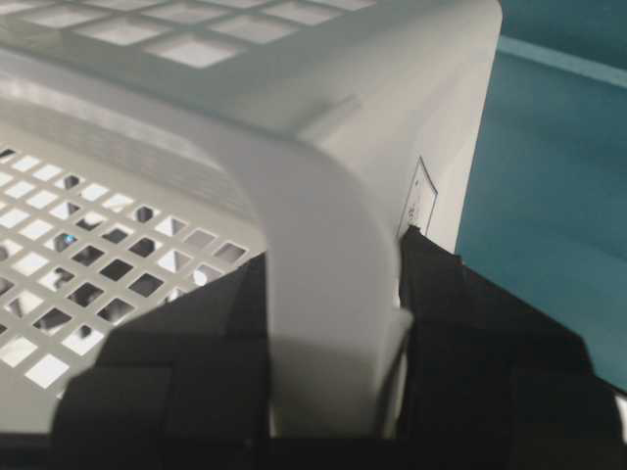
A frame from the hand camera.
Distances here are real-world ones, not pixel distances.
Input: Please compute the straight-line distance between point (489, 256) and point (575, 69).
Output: 20.2 cm.
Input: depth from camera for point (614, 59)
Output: 50.4 cm.
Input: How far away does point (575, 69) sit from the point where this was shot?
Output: 52.9 cm.
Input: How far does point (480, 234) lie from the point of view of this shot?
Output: 64.5 cm.
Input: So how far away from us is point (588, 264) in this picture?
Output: 58.3 cm.
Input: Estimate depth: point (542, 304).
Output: 63.1 cm.
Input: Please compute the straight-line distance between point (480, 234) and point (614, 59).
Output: 20.8 cm.
